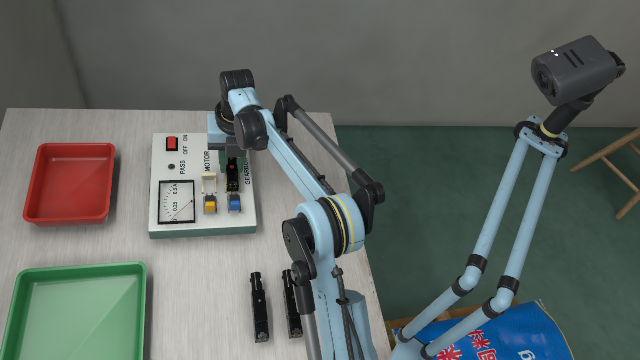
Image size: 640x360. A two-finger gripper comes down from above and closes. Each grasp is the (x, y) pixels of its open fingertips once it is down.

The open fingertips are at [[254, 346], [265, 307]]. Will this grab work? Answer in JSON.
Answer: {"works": false, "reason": "finger_hits_object"}

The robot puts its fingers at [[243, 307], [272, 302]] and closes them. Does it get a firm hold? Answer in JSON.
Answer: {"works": true}

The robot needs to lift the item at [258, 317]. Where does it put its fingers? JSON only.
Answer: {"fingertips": [[245, 306], [270, 304]]}

